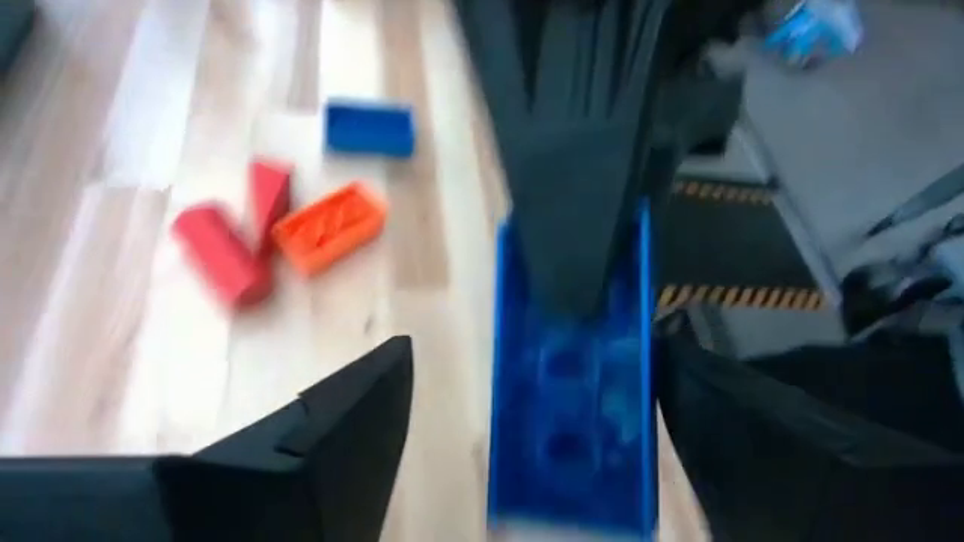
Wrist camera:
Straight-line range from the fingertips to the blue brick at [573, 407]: 20 mm.
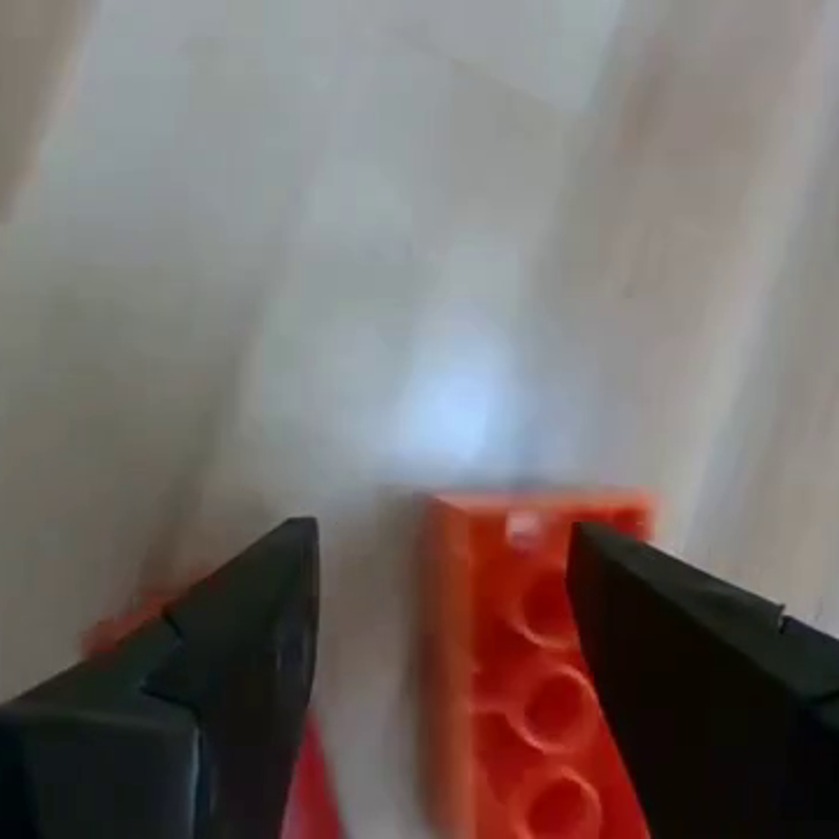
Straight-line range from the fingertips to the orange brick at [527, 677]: 26 mm.
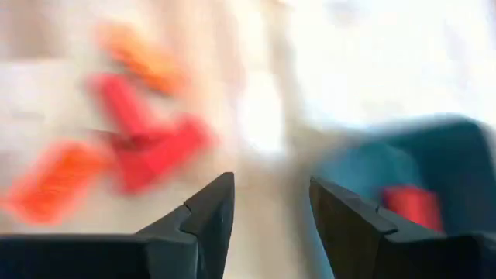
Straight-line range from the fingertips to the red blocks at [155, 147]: 125 mm.
